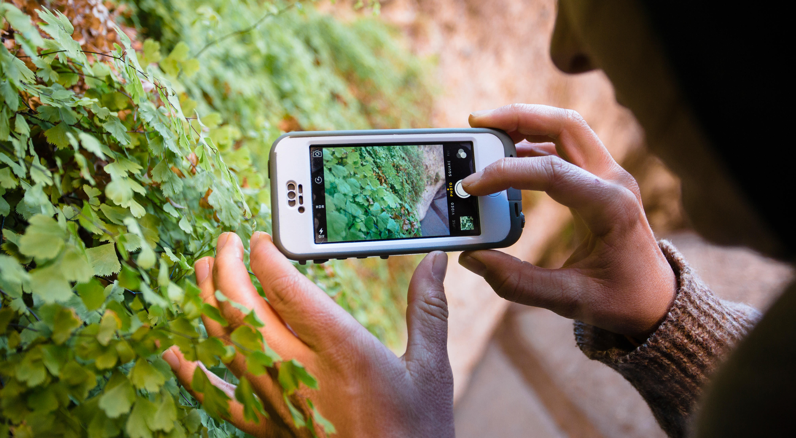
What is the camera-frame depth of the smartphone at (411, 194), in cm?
57.9
